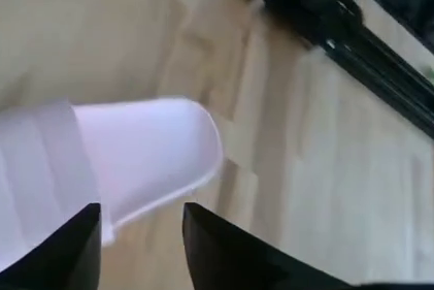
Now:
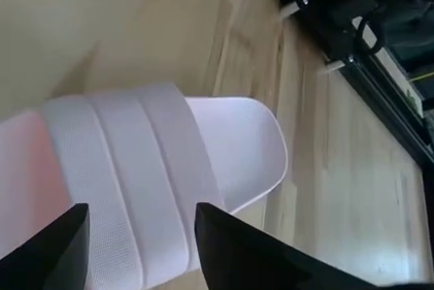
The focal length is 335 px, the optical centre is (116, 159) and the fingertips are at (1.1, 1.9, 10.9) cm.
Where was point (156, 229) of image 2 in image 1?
[41, 225]
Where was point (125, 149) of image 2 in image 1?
[17, 160]
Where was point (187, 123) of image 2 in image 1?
[73, 134]
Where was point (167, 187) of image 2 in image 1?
[52, 190]
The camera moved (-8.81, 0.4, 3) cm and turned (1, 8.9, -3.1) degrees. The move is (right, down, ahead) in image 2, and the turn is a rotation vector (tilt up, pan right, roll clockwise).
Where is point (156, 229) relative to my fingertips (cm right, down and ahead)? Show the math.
Match in image 1: (41, 225)
Lens distortion: small
Corrected for the turn = (41, 225) rotated by (-1, -8.9, 3.1) degrees = (-20, 229)
Disparity in x = -20 - 156 = -176 px
Pixels from centre = -20 - 116 = -136 px
Depth = (focal length * move right - pixels from centre * move ahead) / disparity = (335 * (-8.81) - (-136) * 3) / (-176) = (-2951.35 - (-408)) / (-176) = -2543.35 / (-176) = 14.5 cm
Right of the camera = (x - centre x) * depth / focal length = (156 - 116) * 14.5 / 335 = 1.7 cm
Down from the camera = (y - centre y) * depth / focal length = (229 - 159) * 14.5 / 335 = 3.0 cm
Offset = (right, down, depth) - fingertips = (1.7, 3.0, 14.5) - (1.1, 1.9, 10.9) = (0.6, 1.1, 3.6) cm
Would closing now pinch that exact spot? no
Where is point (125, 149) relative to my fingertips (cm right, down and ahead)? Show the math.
Match in image 1: (17, 160)
Lens distortion: small
Corrected for the turn = (17, 160) rotated by (-1, -8.9, 3.1) degrees = (-43, 159)
Disparity in x = -43 - 125 = -168 px
Pixels from centre = -43 - 116 = -159 px
Depth = (focal length * move right - pixels from centre * move ahead) / disparity = (335 * (-8.81) - (-159) * 3) / (-168) = (-2951.35 - (-477)) / (-168) = -2474.35 / (-168) = 14.7 cm
Right of the camera = (x - centre x) * depth / focal length = (125 - 116) * 14.7 / 335 = 0.4 cm
Down from the camera = (y - centre y) * depth / focal length = (149 - 159) * 14.7 / 335 = -0.4 cm
Offset = (right, down, depth) - fingertips = (0.4, -0.4, 14.7) - (1.1, 1.9, 10.9) = (-0.7, -2.3, 3.8) cm
Would closing now pinch that exact spot? no
